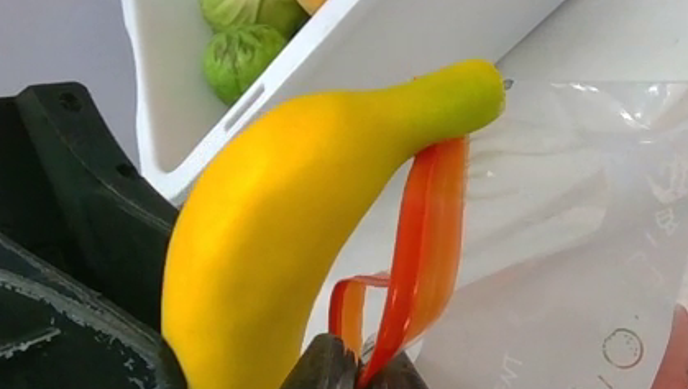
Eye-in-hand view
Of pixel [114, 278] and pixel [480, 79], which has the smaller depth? Pretty sure it's pixel [480, 79].
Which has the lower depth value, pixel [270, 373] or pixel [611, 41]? Pixel [270, 373] is nearer the lens.
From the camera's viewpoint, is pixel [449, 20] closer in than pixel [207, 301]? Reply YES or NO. NO
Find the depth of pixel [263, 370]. Maybe 16.1 centimeters.
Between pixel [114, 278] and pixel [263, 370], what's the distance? roughly 8.5 centimeters
